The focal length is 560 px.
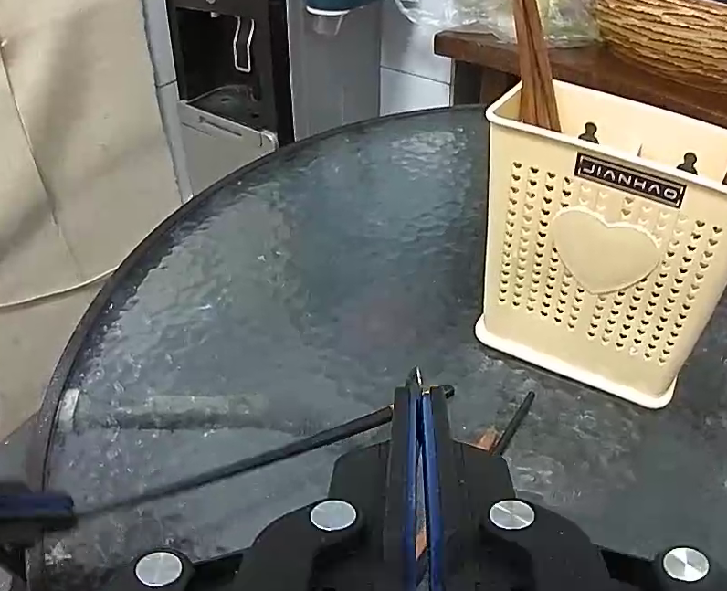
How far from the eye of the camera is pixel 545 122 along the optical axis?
294 millimetres

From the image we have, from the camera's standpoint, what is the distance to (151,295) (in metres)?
0.410

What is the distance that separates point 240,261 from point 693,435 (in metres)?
0.345

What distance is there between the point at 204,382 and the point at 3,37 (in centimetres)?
82.2

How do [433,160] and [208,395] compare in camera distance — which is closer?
[208,395]

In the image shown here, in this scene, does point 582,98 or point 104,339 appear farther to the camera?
point 104,339

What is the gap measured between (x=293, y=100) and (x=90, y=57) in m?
0.413

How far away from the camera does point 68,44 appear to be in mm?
853

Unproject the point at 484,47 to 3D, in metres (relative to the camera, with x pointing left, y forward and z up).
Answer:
(-0.190, 0.827, 0.399)

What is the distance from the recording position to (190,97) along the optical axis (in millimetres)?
1065

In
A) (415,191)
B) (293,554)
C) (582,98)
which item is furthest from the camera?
(415,191)

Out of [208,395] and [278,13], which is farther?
[278,13]

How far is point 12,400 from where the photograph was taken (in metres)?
1.074

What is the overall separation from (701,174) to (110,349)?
394 mm

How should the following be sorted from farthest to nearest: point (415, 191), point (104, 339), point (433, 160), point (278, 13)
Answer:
point (278, 13), point (433, 160), point (415, 191), point (104, 339)

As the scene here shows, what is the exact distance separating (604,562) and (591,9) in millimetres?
946

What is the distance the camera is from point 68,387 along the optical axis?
0.343 meters

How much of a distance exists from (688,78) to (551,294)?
605mm

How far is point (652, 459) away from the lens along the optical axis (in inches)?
11.06

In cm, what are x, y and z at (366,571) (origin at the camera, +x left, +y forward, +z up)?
(0.0, 7.4, -3.9)

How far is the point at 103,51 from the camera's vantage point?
916mm

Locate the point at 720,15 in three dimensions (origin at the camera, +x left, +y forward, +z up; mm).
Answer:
(-475, 575, 374)

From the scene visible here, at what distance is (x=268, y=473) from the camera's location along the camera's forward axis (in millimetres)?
296
